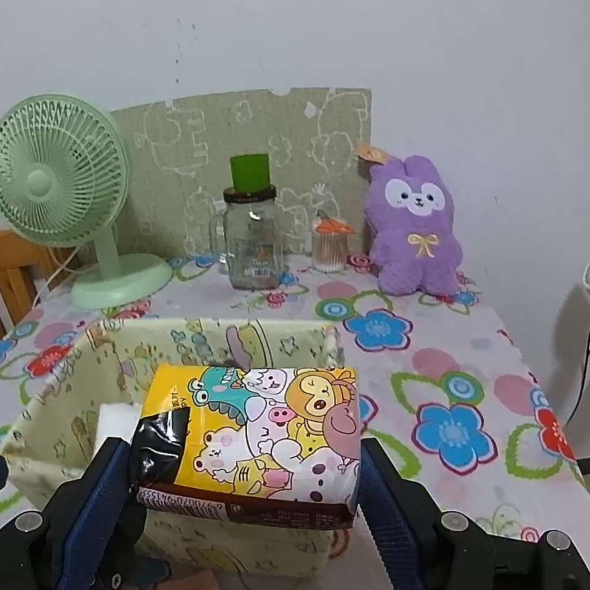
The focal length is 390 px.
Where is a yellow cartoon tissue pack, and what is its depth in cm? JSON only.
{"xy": [260, 445], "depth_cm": 11.0}
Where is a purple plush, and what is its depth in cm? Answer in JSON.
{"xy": [416, 250], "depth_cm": 47.2}
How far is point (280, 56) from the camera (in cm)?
47.0
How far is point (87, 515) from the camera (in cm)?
7.9
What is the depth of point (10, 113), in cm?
36.0
